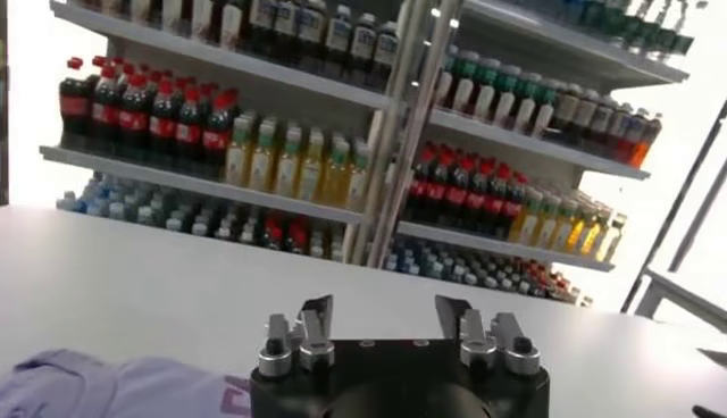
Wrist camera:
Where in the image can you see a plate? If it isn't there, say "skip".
skip
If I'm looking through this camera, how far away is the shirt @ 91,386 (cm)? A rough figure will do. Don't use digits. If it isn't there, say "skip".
thirty centimetres
